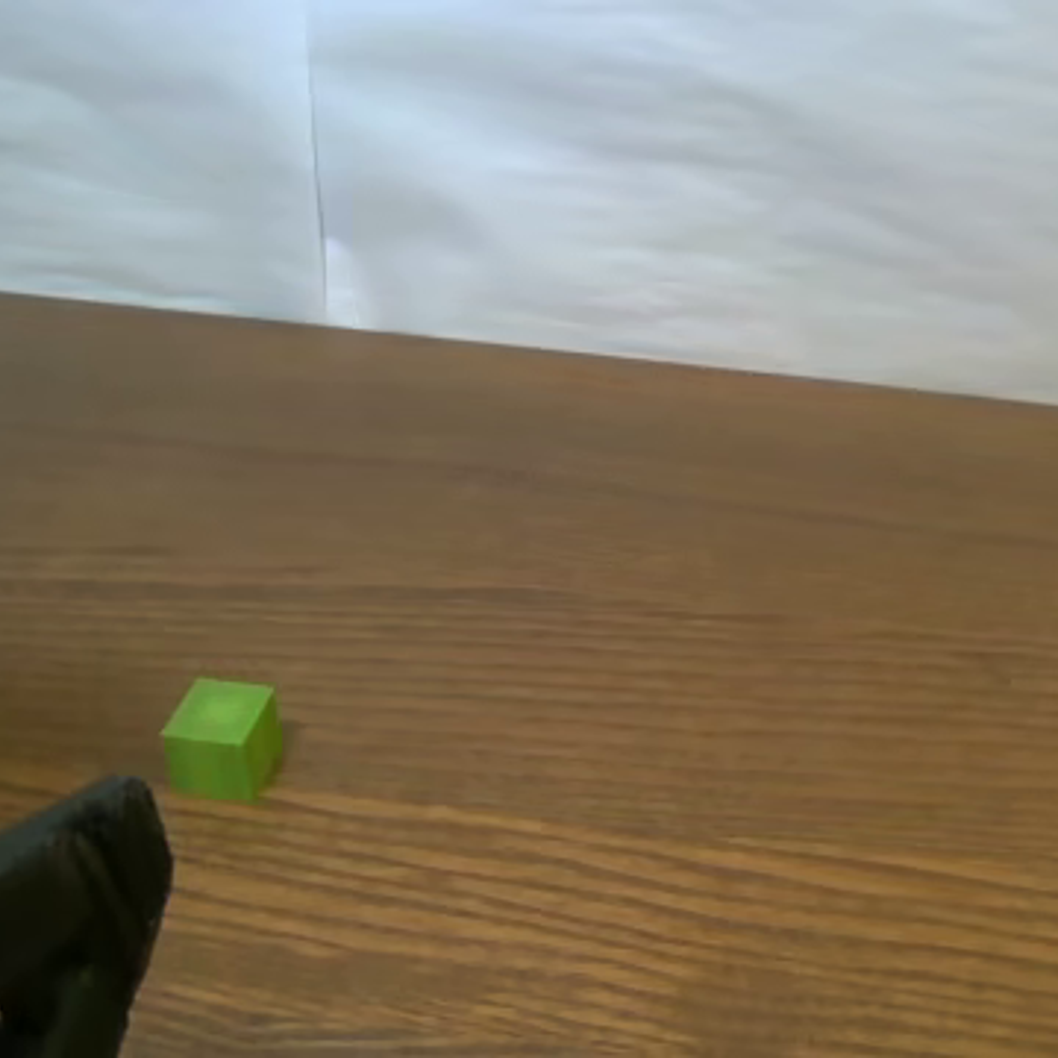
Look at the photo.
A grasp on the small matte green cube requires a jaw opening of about 1.4in.
